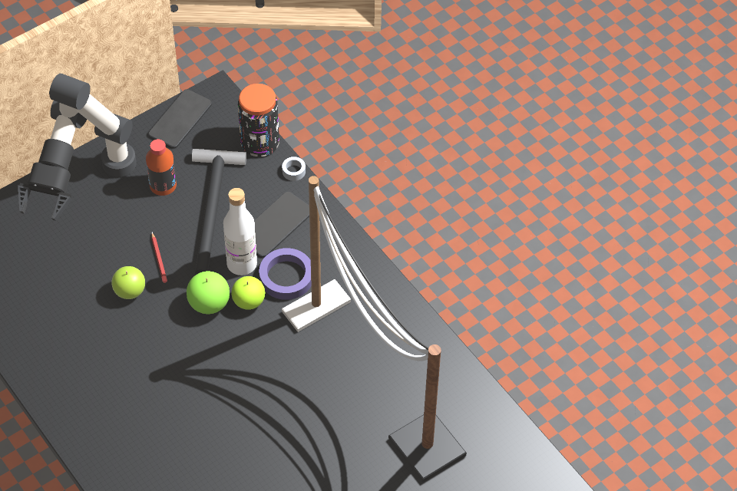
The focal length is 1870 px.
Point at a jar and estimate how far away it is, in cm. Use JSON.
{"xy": [258, 120], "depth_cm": 377.1}
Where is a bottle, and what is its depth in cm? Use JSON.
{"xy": [160, 169], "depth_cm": 374.6}
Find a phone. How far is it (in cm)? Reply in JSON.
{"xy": [279, 222], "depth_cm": 377.5}
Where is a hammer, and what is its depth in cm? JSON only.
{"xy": [213, 197], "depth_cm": 378.6}
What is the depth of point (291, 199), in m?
3.81
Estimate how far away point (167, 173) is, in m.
3.77
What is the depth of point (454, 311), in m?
4.44
